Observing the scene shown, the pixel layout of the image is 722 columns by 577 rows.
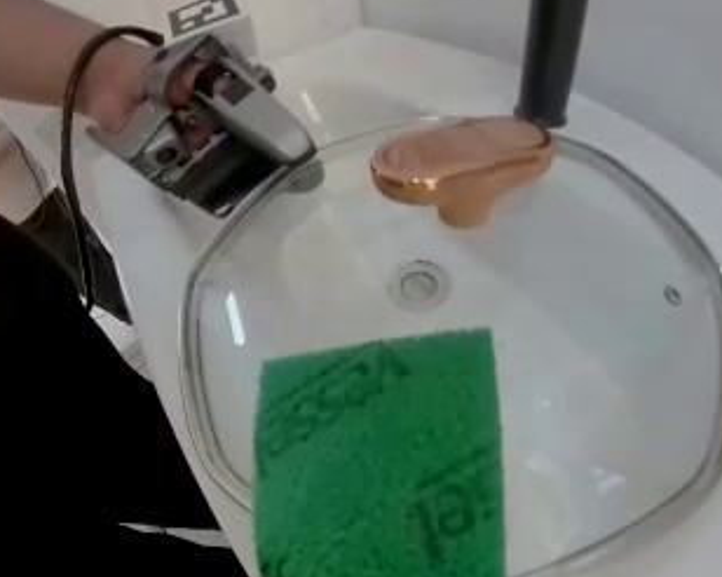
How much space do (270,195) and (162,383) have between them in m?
0.155

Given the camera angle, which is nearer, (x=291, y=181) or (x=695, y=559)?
(x=695, y=559)

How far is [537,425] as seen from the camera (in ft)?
0.764

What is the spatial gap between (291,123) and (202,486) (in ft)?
0.748

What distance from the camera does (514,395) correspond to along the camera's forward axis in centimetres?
25.6

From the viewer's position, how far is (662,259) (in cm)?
19.0

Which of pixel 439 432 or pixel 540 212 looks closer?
pixel 439 432

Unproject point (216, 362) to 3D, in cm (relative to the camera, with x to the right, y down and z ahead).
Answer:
(-8.2, 3.8, 19.1)

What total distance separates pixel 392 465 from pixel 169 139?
0.280 m

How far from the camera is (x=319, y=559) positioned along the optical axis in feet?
0.272

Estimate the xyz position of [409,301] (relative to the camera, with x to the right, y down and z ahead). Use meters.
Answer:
(0.047, 0.012, 0.351)

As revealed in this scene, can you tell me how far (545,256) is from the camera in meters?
0.276

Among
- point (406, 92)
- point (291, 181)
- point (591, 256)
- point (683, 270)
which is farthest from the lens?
point (406, 92)

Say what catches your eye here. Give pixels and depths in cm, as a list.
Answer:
- green scrub sponge (378, 564): 7.9 cm

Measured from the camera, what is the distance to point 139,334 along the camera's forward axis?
8.31 inches

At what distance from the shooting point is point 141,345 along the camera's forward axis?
0.670 feet

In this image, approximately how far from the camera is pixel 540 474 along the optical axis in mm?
206

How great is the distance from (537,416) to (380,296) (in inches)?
7.42
